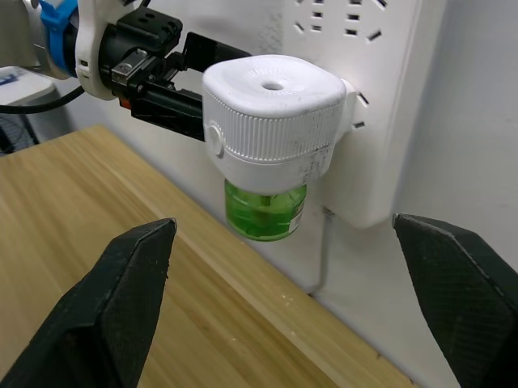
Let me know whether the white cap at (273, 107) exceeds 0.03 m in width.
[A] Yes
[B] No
[A]
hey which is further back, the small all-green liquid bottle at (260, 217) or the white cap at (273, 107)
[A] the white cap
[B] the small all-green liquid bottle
[B]
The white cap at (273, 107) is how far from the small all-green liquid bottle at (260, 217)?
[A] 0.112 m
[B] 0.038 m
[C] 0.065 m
[C]
